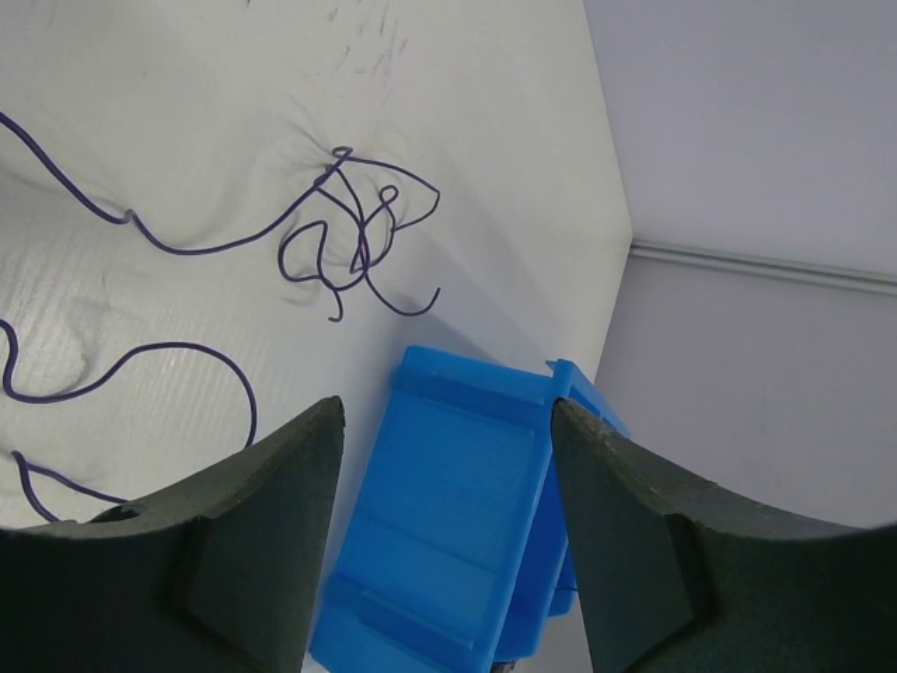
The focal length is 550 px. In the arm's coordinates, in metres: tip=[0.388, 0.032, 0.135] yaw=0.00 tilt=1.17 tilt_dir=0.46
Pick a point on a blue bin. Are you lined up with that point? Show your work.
Blue bin: pixel (453, 571)
Going straight down, the gripper lands at: (147, 329)
Error right in the picture ≈ 0.087 m
Error up in the picture ≈ -0.172 m
Picture right, in the arm's axes = (cos(yaw), sin(yaw)) = (cos(0.00), sin(0.00)) = (1.000, 0.000)
Picture up, in the arm's axes = (-sin(yaw), cos(yaw)) = (0.000, 1.000)
Move = error right × picture right + error up × picture up = 0.087 × (1.000, 0.000) + (-0.172) × (0.000, 1.000) = (0.087, -0.172) m
Goal = tip + move = (0.388, 0.032) + (0.087, -0.172) = (0.475, -0.140) m
Length of the move = √(0.087² + (-0.172)²) = 0.193 m
Lined up (within 0.02 m)? 0.193 ≥ 0.02, so no
